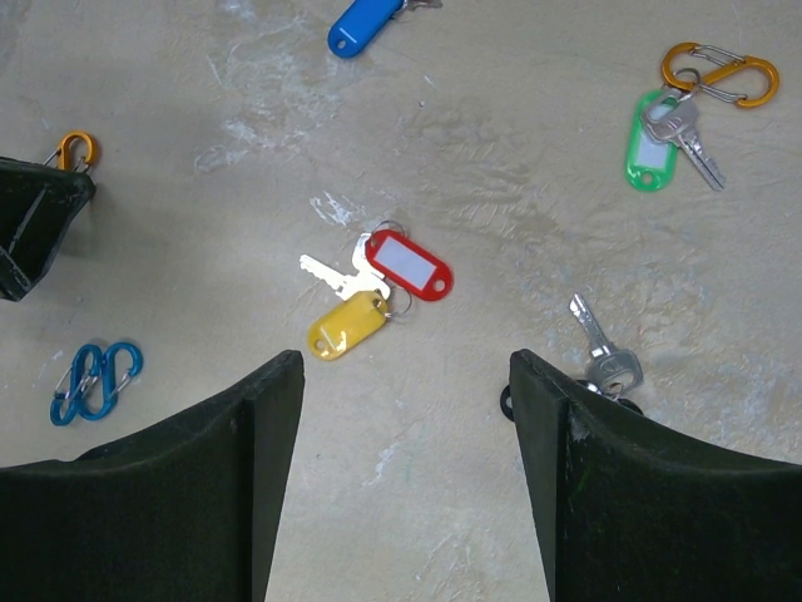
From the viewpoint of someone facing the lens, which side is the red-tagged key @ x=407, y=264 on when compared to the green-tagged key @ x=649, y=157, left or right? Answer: Right
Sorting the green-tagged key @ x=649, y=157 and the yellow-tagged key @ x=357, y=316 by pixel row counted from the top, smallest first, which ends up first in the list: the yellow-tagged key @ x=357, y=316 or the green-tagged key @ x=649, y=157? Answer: The green-tagged key
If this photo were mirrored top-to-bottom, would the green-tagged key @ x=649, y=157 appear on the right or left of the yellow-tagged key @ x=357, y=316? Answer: Right
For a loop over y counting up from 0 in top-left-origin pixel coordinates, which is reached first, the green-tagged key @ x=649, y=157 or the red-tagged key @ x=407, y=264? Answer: The green-tagged key
